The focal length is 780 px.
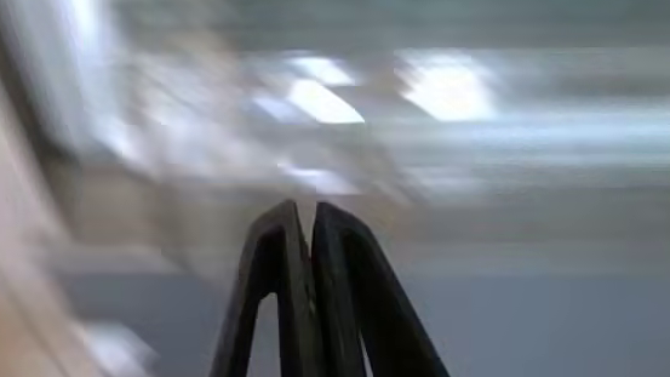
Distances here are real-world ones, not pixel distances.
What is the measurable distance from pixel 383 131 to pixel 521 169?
0.082 m

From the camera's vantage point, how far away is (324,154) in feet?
1.435

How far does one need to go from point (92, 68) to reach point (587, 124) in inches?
10.10

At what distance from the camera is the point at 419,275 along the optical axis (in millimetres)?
417

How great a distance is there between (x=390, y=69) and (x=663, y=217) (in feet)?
0.547

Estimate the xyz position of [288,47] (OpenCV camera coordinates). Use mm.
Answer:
(-25, -72, 410)

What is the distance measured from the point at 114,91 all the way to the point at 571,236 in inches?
9.92

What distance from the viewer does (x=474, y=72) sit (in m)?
0.417

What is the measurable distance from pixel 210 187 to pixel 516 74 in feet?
0.568

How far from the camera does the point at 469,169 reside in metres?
0.446

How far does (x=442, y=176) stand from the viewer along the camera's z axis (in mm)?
445

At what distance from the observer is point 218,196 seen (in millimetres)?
437

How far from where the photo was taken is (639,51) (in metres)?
0.420

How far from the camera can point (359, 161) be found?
44.2cm

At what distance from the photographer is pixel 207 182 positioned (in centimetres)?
44.2

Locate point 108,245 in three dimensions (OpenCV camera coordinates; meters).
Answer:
(-0.125, 0.031, 0.418)

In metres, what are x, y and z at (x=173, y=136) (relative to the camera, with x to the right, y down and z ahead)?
(-0.089, -0.028, 0.424)
